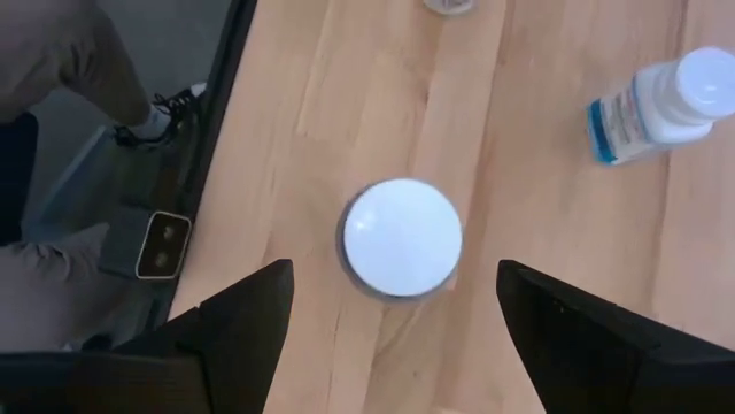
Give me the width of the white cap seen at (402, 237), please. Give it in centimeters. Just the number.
4.9

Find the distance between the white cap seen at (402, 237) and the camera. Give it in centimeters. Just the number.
15.3

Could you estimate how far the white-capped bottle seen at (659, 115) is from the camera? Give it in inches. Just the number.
8.3

